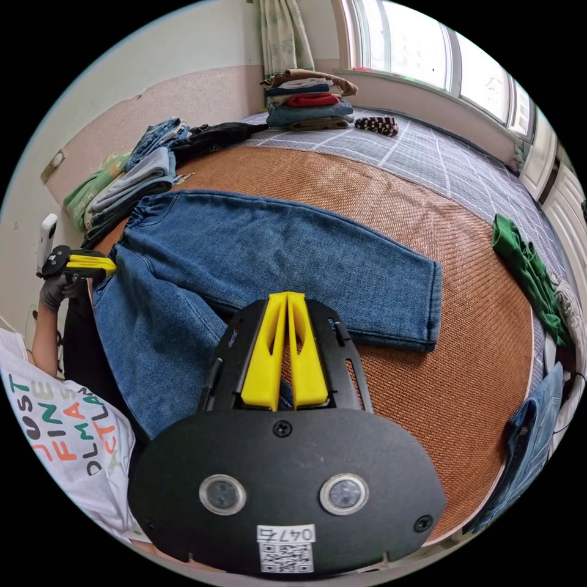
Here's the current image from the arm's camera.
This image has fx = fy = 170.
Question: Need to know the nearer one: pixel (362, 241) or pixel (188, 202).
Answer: pixel (362, 241)

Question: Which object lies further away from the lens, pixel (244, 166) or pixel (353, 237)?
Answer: pixel (244, 166)

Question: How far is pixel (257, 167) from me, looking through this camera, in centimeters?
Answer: 52.0 centimeters

